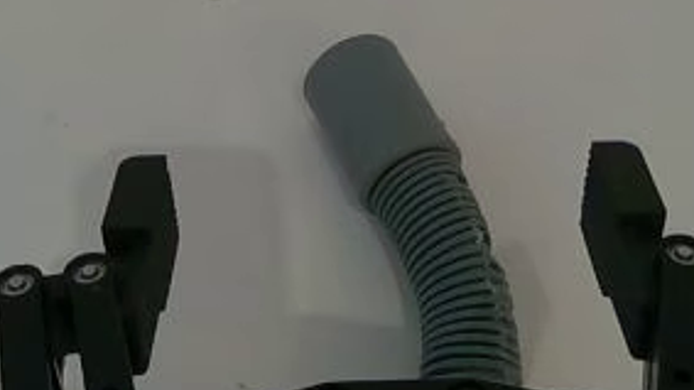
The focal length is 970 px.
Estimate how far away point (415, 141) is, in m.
0.217
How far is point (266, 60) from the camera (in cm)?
26.0
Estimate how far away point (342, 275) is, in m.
0.222
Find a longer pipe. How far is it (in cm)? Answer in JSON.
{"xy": [454, 266], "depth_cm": 19.8}
